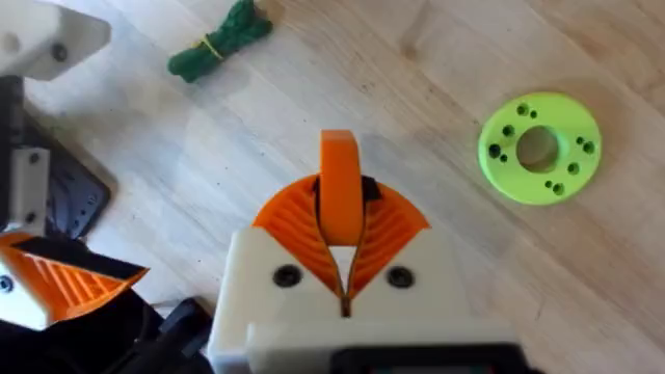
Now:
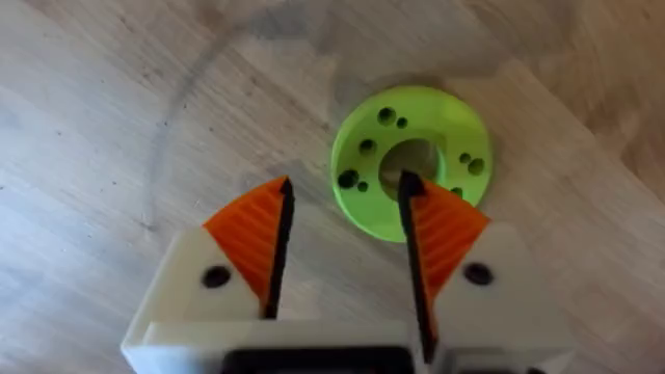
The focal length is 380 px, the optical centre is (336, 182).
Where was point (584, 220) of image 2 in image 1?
out of view
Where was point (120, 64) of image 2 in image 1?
[350, 79]
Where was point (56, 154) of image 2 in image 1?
[301, 133]
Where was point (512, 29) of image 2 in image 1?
[611, 58]
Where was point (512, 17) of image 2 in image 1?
[611, 50]
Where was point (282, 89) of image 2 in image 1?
[448, 96]
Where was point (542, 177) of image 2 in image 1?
[643, 164]
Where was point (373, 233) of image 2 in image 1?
[510, 193]
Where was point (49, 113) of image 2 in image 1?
[303, 107]
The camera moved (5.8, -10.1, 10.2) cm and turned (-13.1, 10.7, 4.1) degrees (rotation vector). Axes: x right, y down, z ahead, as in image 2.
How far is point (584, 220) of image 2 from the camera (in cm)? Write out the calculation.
Same point in image 1: out of view, so can't triangulate
Estimated depth ~ 24.6 cm
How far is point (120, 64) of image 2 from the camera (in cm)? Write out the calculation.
Same point in image 1: (350, 79)
Lens distortion: small
Corrected for the turn = (350, 79) rotated by (13.1, -10.7, -4.1) degrees = (265, -23)
Shift in x = 265 - 120 = 145 px
Pixels from centre = 265 - 336 = -71 px
Depth = (focal length * move right - pixels from centre * move ahead) / shift = (380 * 5.8 - (-71) * 10.2) / 145 = (2204 - (-724.2)) / 145 = 2928.2 / 145 = 20.2 cm
